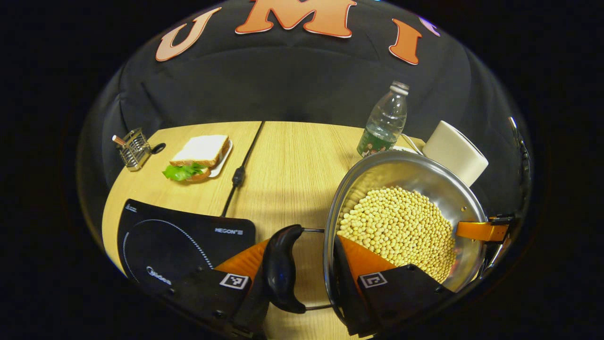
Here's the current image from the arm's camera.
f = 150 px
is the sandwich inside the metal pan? No, it's on the table
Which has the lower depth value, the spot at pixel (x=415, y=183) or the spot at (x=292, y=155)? The spot at pixel (x=415, y=183).
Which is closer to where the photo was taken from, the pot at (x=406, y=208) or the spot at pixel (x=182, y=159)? The pot at (x=406, y=208).
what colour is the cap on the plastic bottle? White
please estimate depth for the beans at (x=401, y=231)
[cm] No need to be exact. Around 16 cm.
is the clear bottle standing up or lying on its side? It's standing upright.
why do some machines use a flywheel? It stores rotational energy and smooths out changes in speed.
